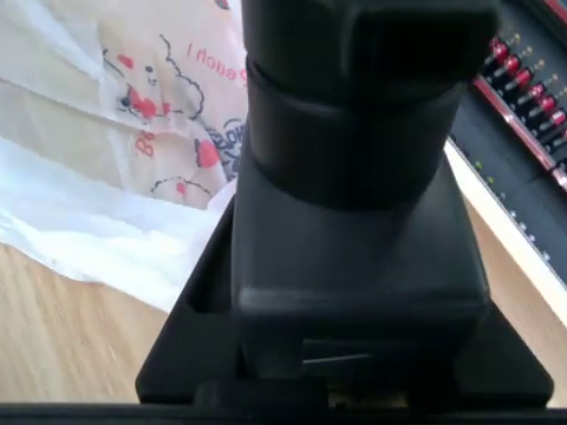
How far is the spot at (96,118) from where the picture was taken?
296 mm
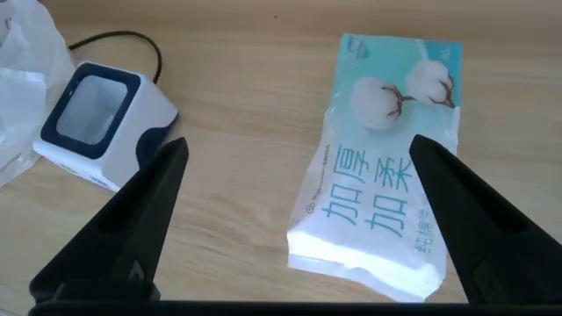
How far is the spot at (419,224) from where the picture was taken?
189 mm
